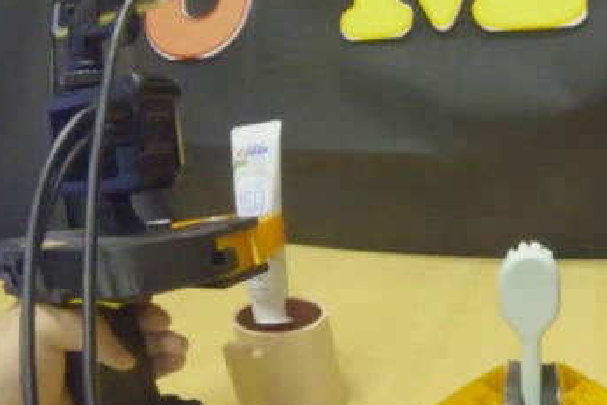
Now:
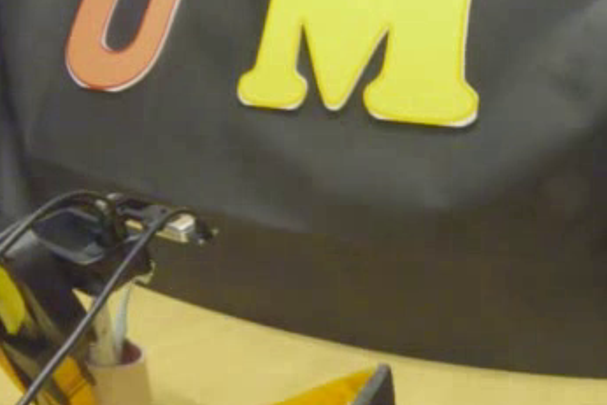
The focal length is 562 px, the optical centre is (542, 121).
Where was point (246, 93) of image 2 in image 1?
[350, 29]
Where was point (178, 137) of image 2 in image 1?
[285, 86]
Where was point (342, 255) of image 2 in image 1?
[477, 166]
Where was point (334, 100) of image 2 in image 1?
[442, 21]
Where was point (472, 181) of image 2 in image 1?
[593, 76]
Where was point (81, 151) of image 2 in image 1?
[186, 121]
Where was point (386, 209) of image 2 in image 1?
[515, 115]
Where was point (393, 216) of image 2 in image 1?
[523, 121]
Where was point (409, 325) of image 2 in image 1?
[550, 228]
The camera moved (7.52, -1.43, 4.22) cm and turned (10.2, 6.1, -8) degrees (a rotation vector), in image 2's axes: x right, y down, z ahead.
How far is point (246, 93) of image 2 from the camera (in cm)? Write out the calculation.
Same point in image 1: (350, 29)
Lens distortion: too large to triangulate
Depth by eye ≈ 73.5 cm
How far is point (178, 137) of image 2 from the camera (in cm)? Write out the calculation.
Same point in image 1: (285, 86)
Lens distortion: too large to triangulate
Depth by eye ≈ 71.8 cm
